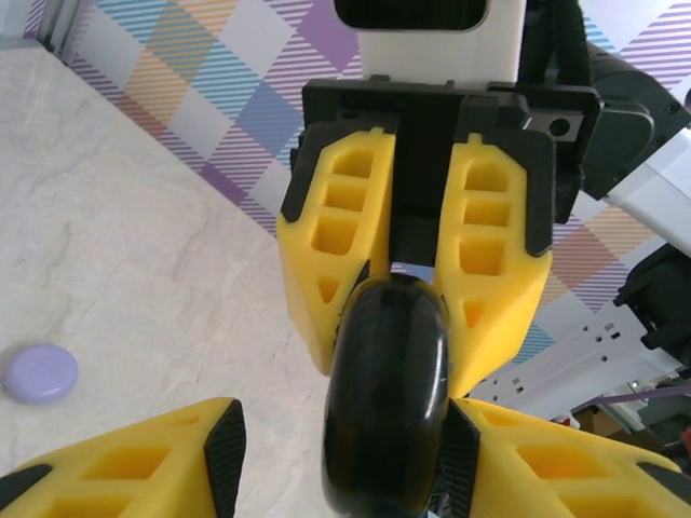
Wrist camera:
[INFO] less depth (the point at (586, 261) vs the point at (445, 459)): the point at (445, 459)
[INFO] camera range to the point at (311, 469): 0.47 metres
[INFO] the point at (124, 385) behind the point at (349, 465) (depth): 0.32 metres
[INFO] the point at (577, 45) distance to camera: 0.18 metres
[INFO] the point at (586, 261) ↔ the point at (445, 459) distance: 0.73 metres
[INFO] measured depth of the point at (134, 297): 0.46 metres
